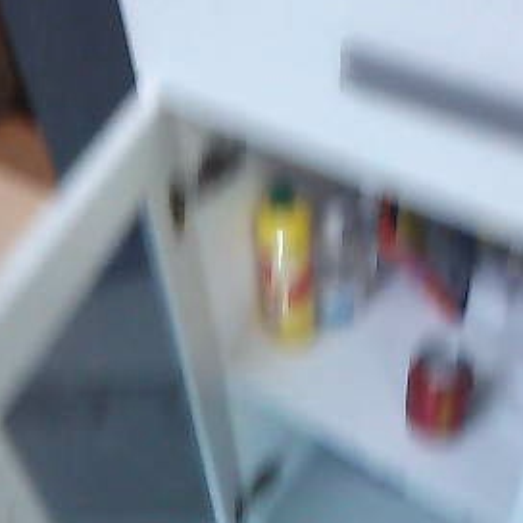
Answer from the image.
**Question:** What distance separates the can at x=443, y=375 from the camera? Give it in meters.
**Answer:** around 0.877 m

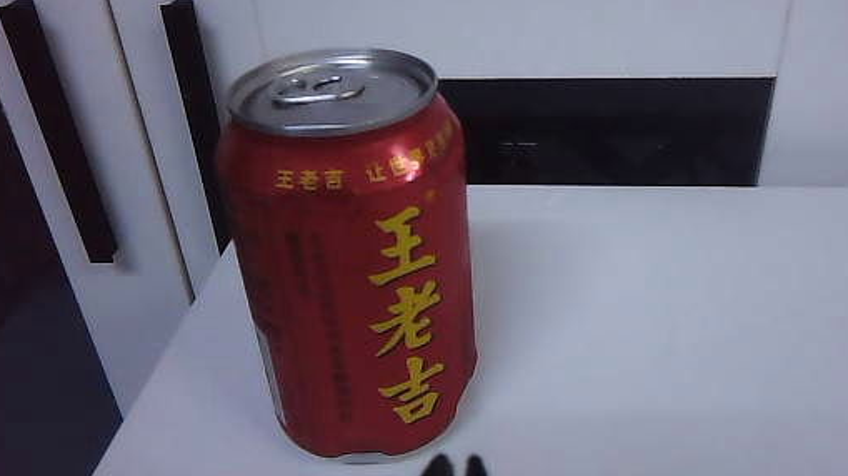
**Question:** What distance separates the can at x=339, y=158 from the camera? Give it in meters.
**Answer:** around 0.177 m

